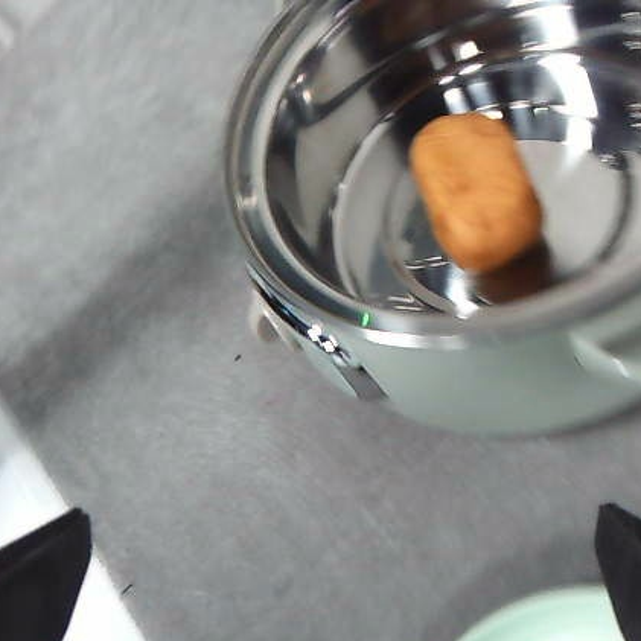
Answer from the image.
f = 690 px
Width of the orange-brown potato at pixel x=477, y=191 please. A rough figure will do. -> Roughly 5 centimetres.
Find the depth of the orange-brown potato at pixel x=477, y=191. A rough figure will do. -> Roughly 32 centimetres.
